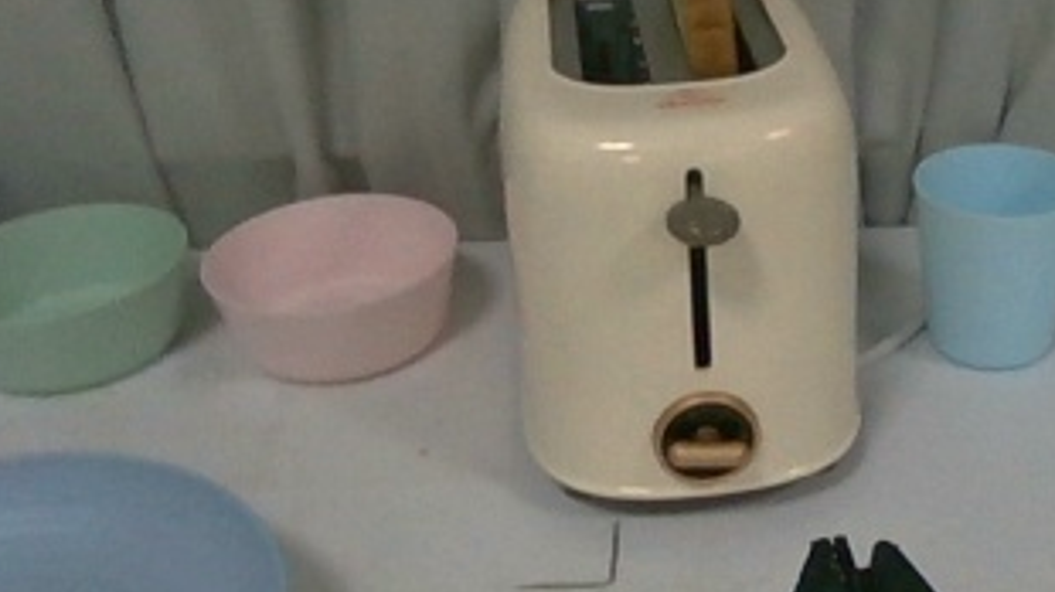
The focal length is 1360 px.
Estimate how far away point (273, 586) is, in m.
0.437
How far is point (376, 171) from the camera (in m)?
0.692
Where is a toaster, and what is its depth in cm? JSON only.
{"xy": [682, 209], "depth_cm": 44.2}
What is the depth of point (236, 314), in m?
0.602
